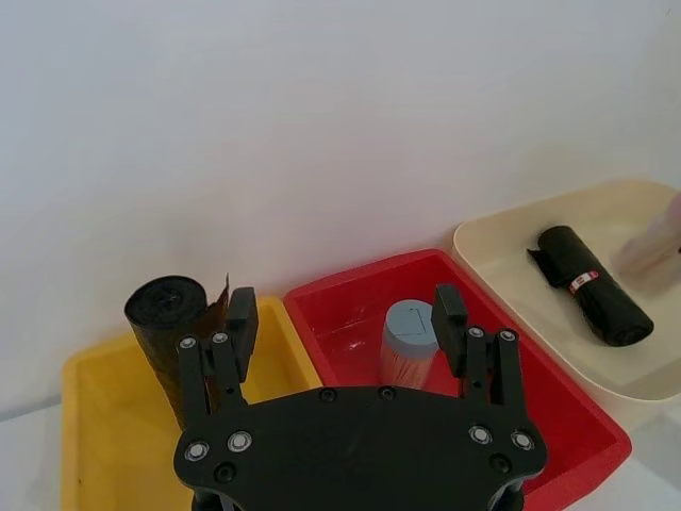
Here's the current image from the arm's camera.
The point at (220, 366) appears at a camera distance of 14 cm.
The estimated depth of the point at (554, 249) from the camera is 55 cm.
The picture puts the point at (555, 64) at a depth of 42 cm.
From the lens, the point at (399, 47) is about 34 cm away.
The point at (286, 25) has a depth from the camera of 29 cm.
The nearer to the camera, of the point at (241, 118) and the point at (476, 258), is the point at (241, 118).
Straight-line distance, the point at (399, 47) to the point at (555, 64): 19 cm.
